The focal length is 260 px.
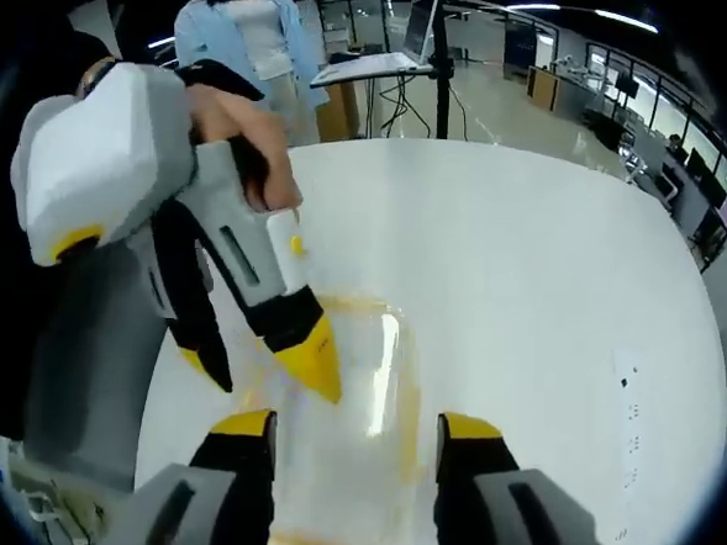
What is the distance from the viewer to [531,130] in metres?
2.33

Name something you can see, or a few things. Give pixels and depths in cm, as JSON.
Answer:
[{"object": "stand", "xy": [442, 96], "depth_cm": 61.7}]

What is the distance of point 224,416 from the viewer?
0.21 metres

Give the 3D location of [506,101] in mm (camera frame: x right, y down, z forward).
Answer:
(2293, -2772, 3019)

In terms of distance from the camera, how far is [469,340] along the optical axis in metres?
0.24

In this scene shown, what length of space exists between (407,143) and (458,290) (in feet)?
1.17

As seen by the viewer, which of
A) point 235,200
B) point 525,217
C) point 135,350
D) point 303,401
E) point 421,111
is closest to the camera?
point 235,200

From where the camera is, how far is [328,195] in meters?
0.39

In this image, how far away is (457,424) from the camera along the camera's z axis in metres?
0.09

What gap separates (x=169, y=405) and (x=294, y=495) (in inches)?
7.11

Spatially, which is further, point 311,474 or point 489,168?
point 489,168

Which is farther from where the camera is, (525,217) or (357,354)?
(525,217)

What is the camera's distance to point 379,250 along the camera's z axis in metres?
0.31

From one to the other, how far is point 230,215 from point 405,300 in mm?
212

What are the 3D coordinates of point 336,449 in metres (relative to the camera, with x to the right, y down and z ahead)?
(-0.022, 0.153, 0.186)

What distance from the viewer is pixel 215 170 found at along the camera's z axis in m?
0.08

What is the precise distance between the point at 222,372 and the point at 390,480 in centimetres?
16.1

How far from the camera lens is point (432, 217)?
0.34 metres
